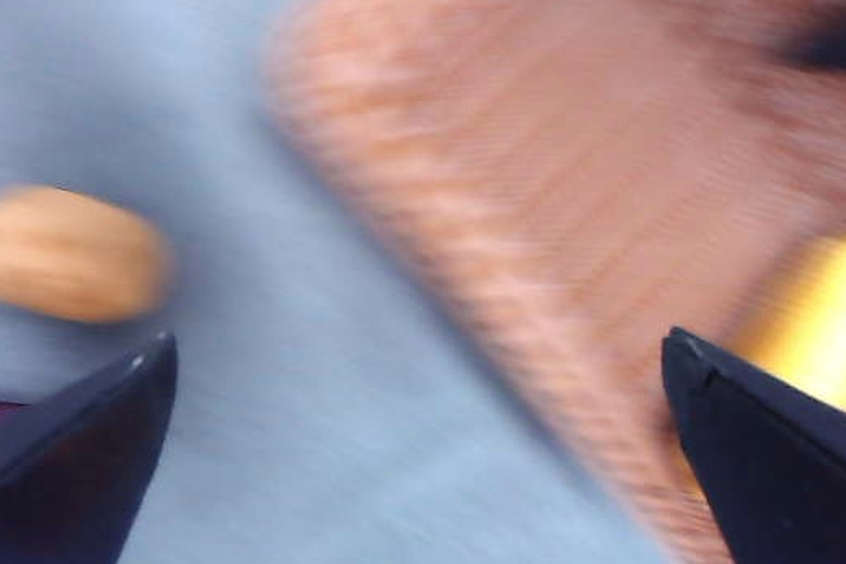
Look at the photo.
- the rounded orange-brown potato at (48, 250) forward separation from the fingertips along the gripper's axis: 20.0 cm
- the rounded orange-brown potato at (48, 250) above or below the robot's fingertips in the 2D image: above
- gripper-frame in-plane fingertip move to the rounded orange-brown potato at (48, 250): left by 17.2 cm / down by 6.7 cm
